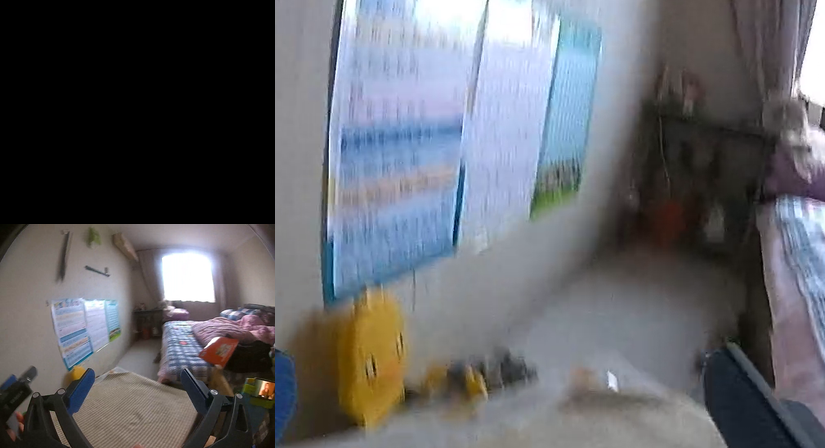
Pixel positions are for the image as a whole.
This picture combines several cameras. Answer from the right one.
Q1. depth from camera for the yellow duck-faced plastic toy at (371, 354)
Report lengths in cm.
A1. 75.9 cm

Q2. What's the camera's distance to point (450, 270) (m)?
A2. 1.101 m

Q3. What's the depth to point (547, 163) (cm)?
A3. 147.1 cm

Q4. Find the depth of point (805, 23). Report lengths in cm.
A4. 230.1 cm

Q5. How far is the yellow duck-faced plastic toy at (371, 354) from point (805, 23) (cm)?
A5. 260.2 cm

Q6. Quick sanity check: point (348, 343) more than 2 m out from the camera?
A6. no

